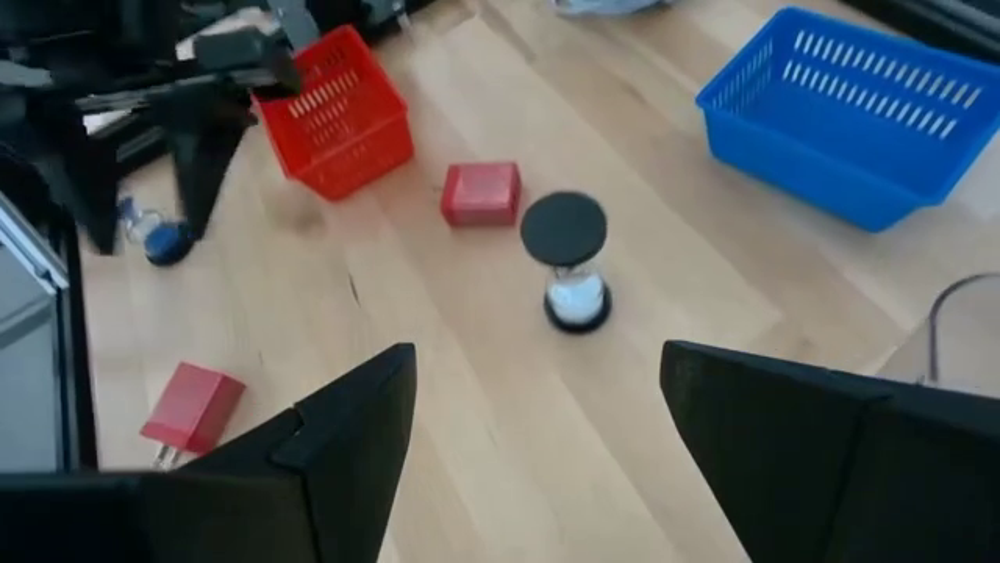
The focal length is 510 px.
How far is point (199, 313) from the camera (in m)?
0.427
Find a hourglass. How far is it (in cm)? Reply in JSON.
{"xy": [564, 225], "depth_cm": 27.2}
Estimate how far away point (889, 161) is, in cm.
35.2
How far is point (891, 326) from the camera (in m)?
0.305
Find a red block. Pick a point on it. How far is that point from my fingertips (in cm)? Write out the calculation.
Where the fingertips would meet: at (547, 366), depth ≈ 10.9 cm
Red block: at (480, 197), depth ≈ 38.8 cm
Ahead = object depth - fingertip depth = 38.8 - 10.9 = 27.9 cm
Right of the fingertips ≈ -2.4 cm
Down from the fingertips ≈ -8.1 cm
Distance = sqrt(ahead^2 + right^2 + down^2) = sqrt(27.9^2 + (-2.4)^2 + (-8.1)^2) = 29.2 cm
